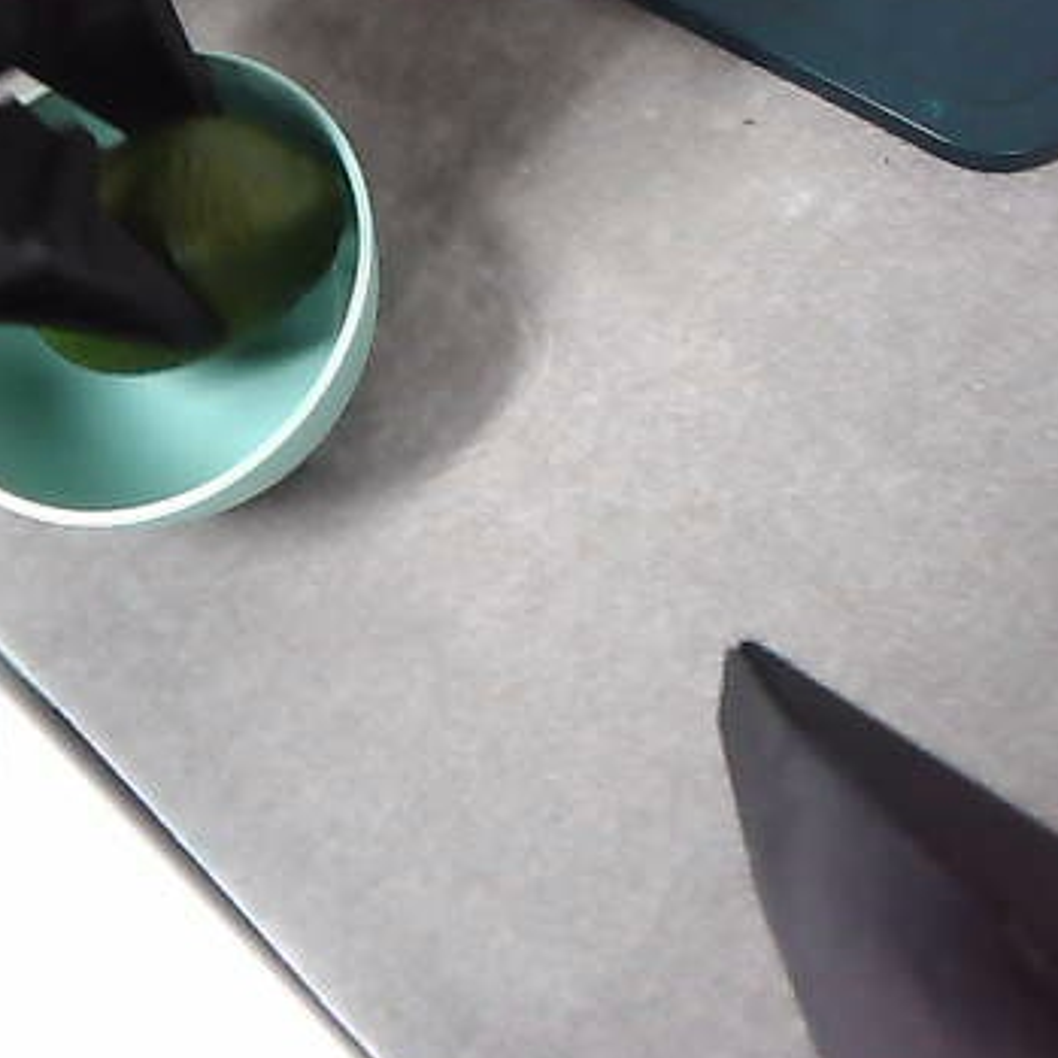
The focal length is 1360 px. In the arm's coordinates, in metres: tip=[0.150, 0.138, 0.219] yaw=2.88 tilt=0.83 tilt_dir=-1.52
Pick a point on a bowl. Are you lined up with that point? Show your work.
Bowl: pixel (241, 416)
Spot straight below the gripper: (638, 848)
Offset right in the picture: about -0.092 m
Offset up in the picture: about 0.105 m
Picture right, in the arm's axes = (cos(yaw), sin(yaw)) = (cos(2.88), sin(2.88)) = (-0.966, 0.259)
Picture up, in the arm's axes = (-sin(yaw), cos(yaw)) = (-0.259, -0.966)
Move = offset right * picture right + offset up * picture up = -0.092 * (-0.966, 0.259) + 0.105 * (-0.259, -0.966) = (0.062, -0.125) m
Target = tip + move = (0.150, 0.138) + (0.062, -0.125) = (0.212, 0.013) m
Distance to move = sqrt(0.062^2 + (-0.125)^2) = 0.140 m
Lined up (within 0.02 m)? 0.140 >= 0.02, so no
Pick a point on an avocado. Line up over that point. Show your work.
Avocado: pixel (222, 219)
Spot straight below the gripper: (638, 848)
Offset right in the picture: about -0.070 m
Offset up in the picture: about 0.123 m
Picture right, in the arm's axes = (cos(yaw), sin(yaw)) = (cos(2.88), sin(2.88)) = (-0.966, 0.259)
Picture up, in the arm's axes = (-sin(yaw), cos(yaw)) = (-0.259, -0.966)
Move = offset right * picture right + offset up * picture up = -0.070 * (-0.966, 0.259) + 0.123 * (-0.259, -0.966) = (0.036, -0.137) m
Target = tip + move = (0.150, 0.138) + (0.036, -0.137) = (0.186, 0.001) m
Distance to move = sqrt(0.036^2 + (-0.137)^2) = 0.142 m
Already lined up (within 0.02 m)? 0.142 >= 0.02, so no
